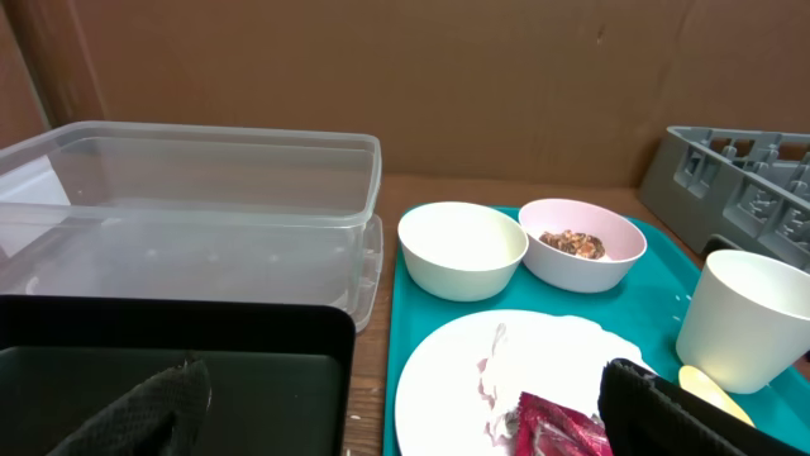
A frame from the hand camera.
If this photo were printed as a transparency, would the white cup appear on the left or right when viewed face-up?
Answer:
right
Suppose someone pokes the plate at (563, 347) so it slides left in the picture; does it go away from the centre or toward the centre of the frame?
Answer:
toward the centre
